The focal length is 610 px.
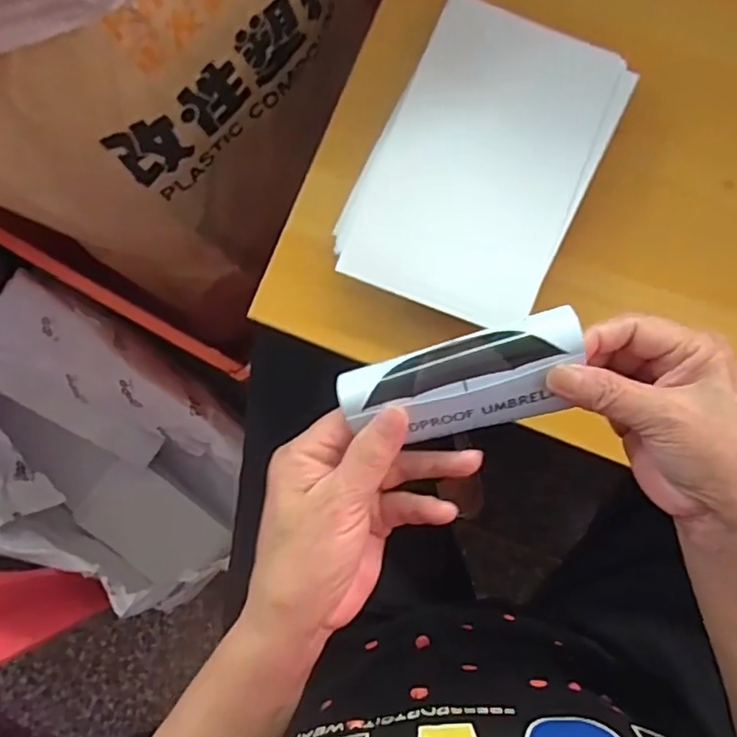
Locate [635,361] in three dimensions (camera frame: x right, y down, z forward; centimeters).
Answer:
(13.5, -0.3, 29.9)

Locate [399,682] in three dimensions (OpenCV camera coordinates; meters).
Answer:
(0.018, 0.176, 0.332)

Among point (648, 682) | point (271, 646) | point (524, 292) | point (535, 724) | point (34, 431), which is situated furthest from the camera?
point (34, 431)

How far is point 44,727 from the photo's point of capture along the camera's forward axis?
3.132ft

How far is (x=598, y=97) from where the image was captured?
1.276 ft

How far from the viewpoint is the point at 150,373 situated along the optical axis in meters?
0.802

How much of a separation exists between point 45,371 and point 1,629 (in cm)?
31.1

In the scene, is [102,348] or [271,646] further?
[102,348]

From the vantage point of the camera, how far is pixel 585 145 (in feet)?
1.258

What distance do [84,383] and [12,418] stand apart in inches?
4.25

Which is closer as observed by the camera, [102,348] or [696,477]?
[696,477]

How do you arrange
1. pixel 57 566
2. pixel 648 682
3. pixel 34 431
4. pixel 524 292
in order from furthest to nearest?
1. pixel 34 431
2. pixel 57 566
3. pixel 648 682
4. pixel 524 292

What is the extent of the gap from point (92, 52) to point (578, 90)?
31.4 centimetres

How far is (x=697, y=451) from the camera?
0.854ft

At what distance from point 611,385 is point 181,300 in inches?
24.92

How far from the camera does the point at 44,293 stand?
0.804 m

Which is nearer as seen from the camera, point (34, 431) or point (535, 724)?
point (535, 724)

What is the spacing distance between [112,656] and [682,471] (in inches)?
37.74

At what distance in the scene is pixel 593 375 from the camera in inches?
10.95

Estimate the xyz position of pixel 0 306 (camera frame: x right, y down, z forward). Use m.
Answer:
(-0.447, -0.072, 0.804)

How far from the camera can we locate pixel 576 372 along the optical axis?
281mm

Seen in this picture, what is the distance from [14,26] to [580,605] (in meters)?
0.541

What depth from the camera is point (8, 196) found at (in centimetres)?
55.2
